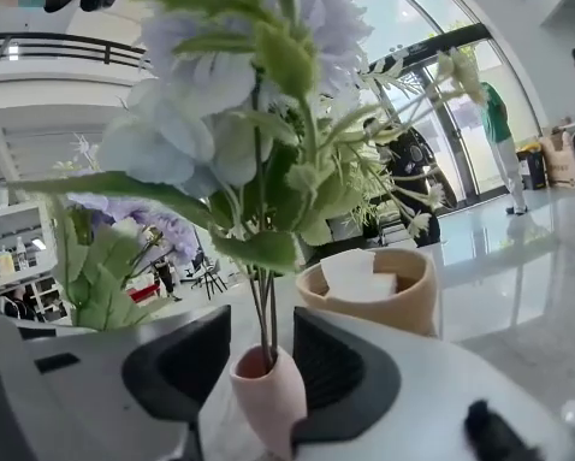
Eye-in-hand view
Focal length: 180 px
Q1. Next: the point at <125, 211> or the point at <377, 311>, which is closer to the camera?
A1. The point at <125, 211>.

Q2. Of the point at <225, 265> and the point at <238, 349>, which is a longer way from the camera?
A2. The point at <225, 265>.

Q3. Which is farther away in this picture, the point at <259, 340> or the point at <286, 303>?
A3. The point at <286, 303>.

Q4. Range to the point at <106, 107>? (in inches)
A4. About 36.2 inches.

